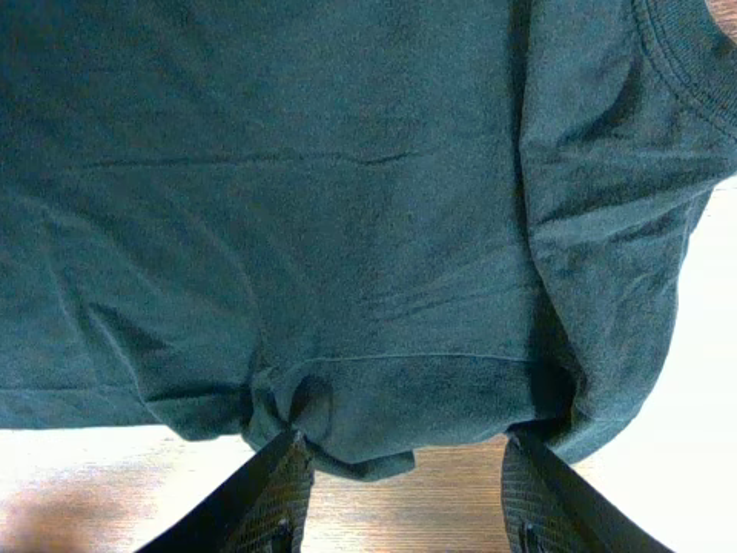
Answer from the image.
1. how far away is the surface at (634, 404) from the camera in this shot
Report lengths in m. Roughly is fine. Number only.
0.20
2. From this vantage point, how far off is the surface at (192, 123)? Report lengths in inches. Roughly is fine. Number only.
10
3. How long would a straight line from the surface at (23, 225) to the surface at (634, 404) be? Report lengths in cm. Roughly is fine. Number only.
34
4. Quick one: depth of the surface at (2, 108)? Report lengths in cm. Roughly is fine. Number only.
28
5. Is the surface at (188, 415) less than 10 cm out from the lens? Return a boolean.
false
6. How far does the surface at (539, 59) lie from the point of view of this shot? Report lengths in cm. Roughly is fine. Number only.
19
